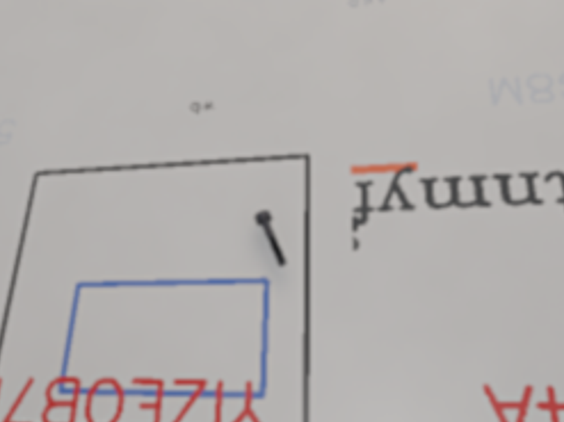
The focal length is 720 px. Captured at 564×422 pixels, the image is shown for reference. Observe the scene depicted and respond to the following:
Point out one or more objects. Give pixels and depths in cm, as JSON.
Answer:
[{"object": "bolt", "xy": [272, 240], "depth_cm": 30.9}]

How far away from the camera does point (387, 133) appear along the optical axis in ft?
1.078

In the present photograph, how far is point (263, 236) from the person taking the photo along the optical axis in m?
0.317

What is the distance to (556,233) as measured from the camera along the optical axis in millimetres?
297

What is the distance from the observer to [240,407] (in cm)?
28.7

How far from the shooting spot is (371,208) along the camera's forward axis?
31.4 cm

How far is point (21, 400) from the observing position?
303 millimetres

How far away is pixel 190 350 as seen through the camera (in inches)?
11.83

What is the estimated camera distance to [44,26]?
0.396m
